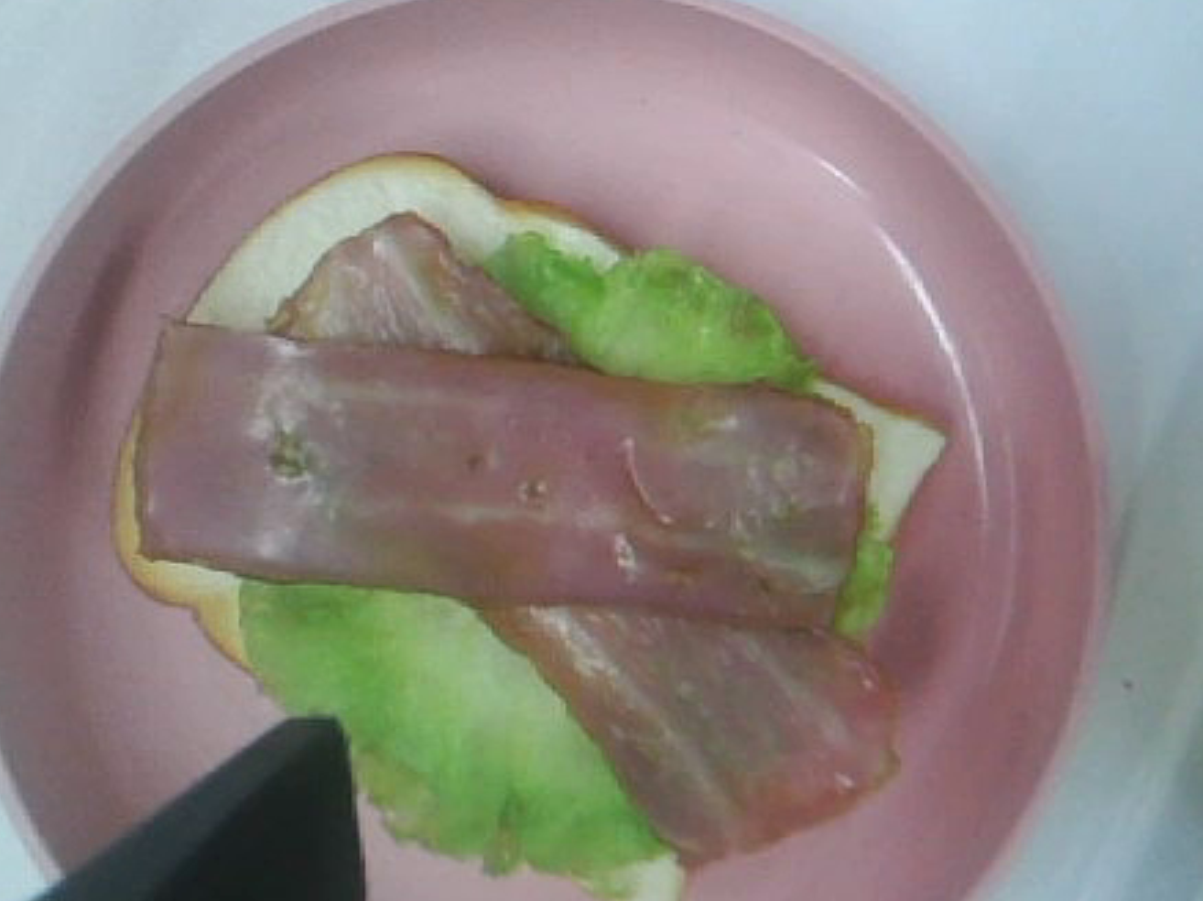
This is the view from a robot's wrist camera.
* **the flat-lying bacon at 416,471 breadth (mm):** 43
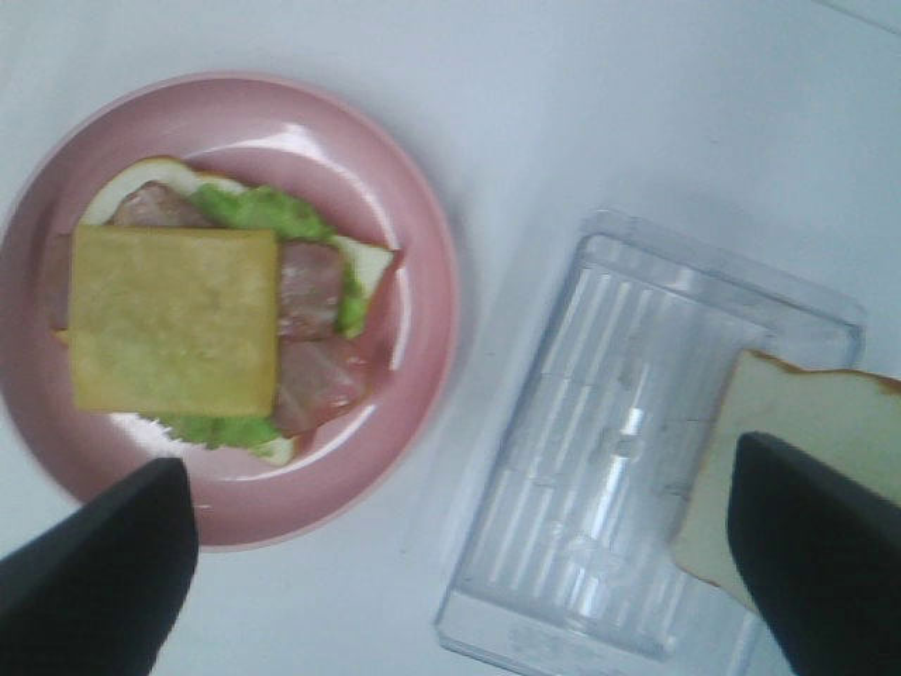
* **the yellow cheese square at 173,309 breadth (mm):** 85
